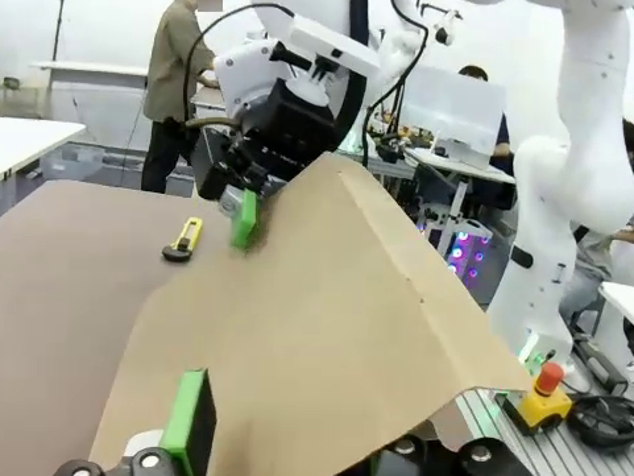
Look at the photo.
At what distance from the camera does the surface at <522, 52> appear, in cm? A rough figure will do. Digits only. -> 347
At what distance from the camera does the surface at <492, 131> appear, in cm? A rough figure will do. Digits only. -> 220
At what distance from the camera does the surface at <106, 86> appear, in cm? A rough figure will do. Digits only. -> 312
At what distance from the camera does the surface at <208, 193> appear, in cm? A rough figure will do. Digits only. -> 31
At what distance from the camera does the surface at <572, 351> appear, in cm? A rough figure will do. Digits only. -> 89
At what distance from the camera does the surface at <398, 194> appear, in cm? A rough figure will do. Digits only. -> 246
